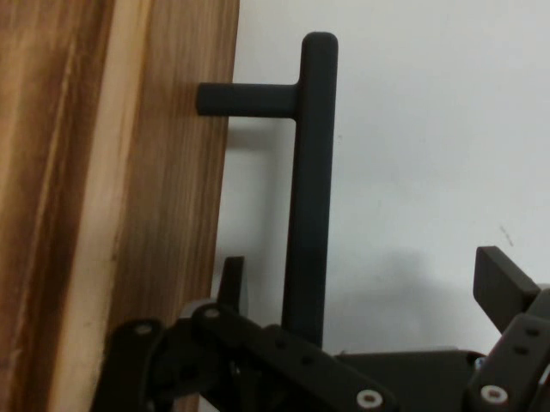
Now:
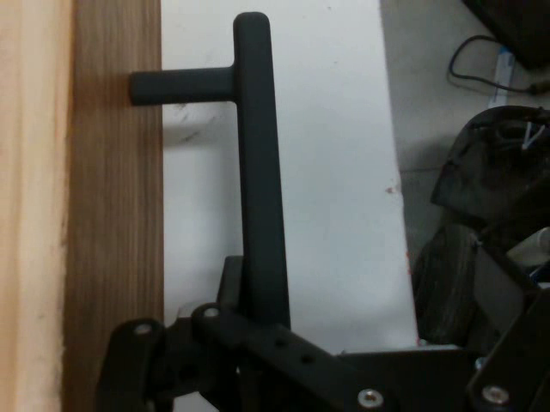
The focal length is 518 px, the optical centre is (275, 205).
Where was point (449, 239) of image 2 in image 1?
out of view
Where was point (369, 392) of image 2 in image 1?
on the gripper
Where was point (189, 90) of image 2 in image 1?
moved
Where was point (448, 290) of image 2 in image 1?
out of view
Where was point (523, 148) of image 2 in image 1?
out of view
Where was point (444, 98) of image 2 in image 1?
out of view
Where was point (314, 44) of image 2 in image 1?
out of view
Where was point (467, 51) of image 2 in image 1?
out of view
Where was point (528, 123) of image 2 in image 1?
out of view
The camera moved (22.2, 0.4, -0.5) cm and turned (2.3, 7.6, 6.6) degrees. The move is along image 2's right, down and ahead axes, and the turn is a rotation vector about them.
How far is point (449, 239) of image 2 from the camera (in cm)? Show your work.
Match in image 1: out of view, so can't triangulate
Depth by eye ≈ 64.5 cm
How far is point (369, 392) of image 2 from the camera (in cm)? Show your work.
Match in image 1: it moves with the camera, so can't triangulate
Depth by eye ≈ 9.6 cm
